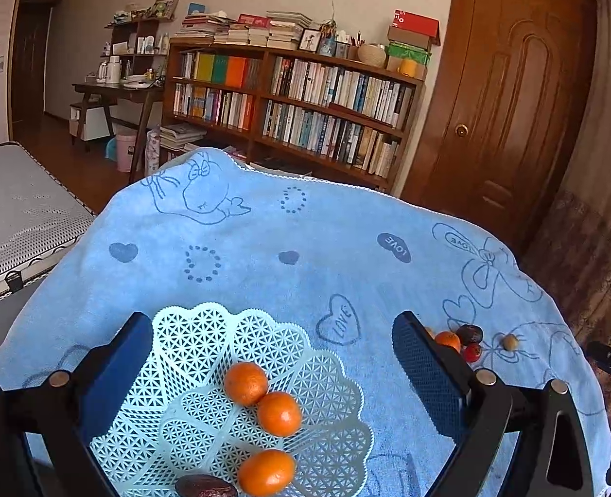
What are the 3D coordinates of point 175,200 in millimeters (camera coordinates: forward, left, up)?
(403, 189, 70)

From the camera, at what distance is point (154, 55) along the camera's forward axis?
6.049 feet

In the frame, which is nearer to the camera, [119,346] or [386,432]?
[119,346]

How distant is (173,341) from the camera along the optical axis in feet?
0.79

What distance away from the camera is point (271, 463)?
0.565 feet

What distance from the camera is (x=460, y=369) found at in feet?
0.26

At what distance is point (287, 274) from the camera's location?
1.315 ft

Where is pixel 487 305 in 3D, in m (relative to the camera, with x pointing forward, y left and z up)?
(0.454, -0.325, -0.104)

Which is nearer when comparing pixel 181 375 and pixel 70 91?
pixel 181 375

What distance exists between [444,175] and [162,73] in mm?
2230

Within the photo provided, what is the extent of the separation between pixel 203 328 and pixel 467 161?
1.57 metres

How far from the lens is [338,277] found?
0.42 m

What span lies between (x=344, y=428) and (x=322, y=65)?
5.113 ft

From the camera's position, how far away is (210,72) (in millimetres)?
1635

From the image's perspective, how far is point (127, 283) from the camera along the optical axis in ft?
0.87

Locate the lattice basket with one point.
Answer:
(322,487)

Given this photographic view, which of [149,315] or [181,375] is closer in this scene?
[181,375]

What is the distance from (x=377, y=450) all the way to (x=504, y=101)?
5.308ft
